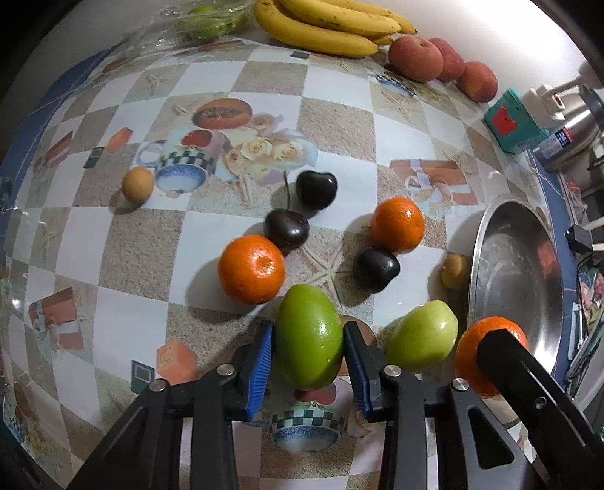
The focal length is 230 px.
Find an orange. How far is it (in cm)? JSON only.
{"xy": [251, 270], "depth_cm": 11.0}
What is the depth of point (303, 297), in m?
0.113
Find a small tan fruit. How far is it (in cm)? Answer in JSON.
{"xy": [138, 185], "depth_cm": 11.9}
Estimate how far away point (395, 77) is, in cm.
20.2
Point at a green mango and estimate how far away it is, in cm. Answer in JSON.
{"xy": [308, 341], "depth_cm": 10.1}
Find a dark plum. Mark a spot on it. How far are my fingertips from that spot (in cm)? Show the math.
Where the fingertips would meet: at (305, 325), depth ~ 13.1 cm
Dark plum: at (286, 231), depth ~ 12.7 cm
Ahead = object depth - fingertip depth = 12.7 - 13.1 = -0.4 cm
Right of the fingertips ~ -1.1 cm
Down from the fingertips ~ -5.4 cm
Distance = sqrt(ahead**2 + right**2 + down**2) = sqrt((-0.4)**2 + (-1.1)**2 + (-5.4)**2) = 5.5 cm
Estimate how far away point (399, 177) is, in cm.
16.8
